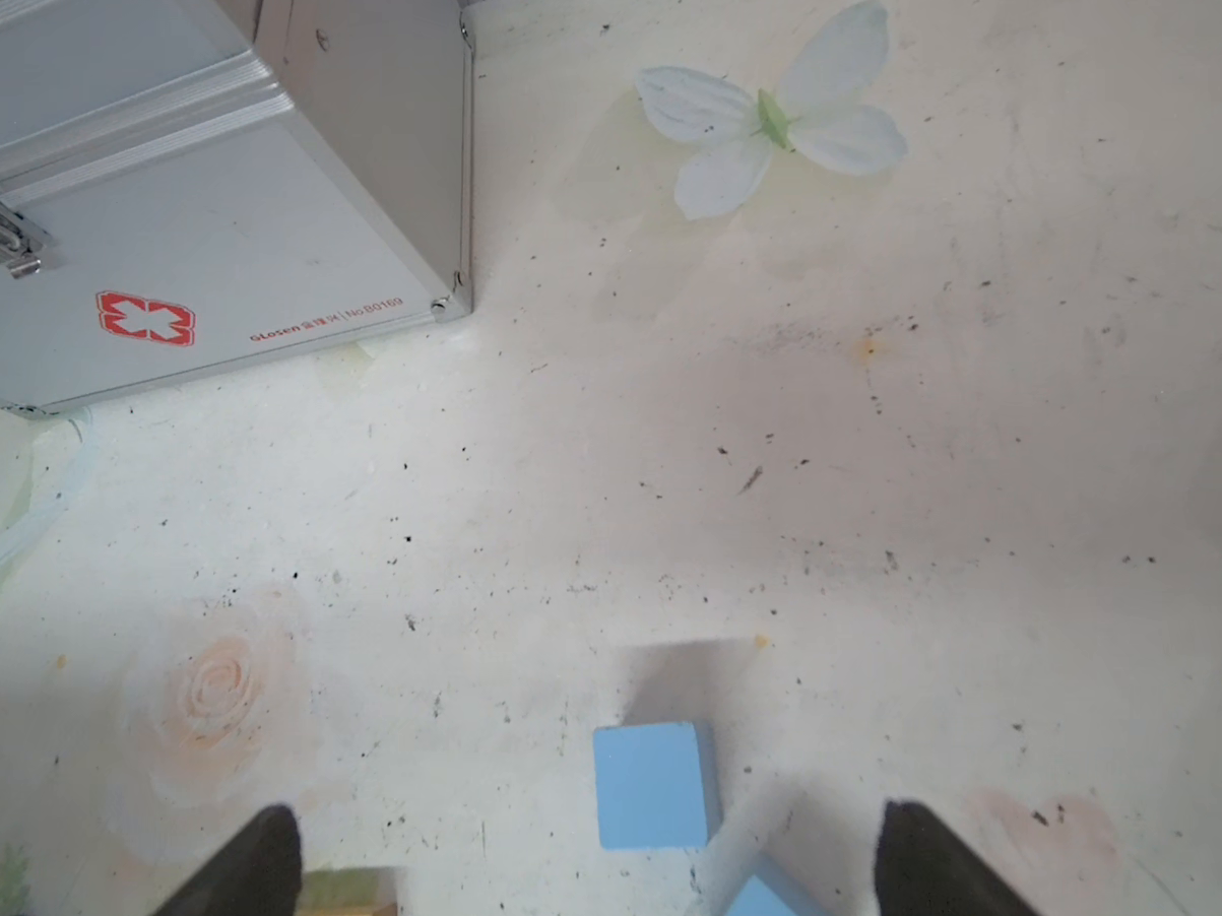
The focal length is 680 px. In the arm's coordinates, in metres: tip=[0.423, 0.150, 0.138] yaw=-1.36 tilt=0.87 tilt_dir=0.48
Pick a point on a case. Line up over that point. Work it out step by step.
Case: at (51, 128)
Where the gripper would land: (697, 790)
Error right in the picture: about -0.156 m
Error up in the picture: about 0.164 m
Picture right, in the arm's axes = (cos(yaw), sin(yaw)) = (cos(-1.36), sin(-1.36)) = (0.209, -0.978)
Picture up, in the arm's axes = (-sin(yaw), cos(yaw)) = (0.978, 0.209)
Move = error right * picture right + error up * picture up = -0.156 * (0.209, -0.978) + 0.164 * (0.978, 0.209) = (0.128, 0.187) m
New position = tip + move = (0.423, 0.150) + (0.128, 0.187) = (0.551, 0.337) m
Length of the move = sqrt(0.128^2 + 0.187^2) = 0.227 m
Lined up to begin with (within 0.02 m)? 0.227 >= 0.02, so no
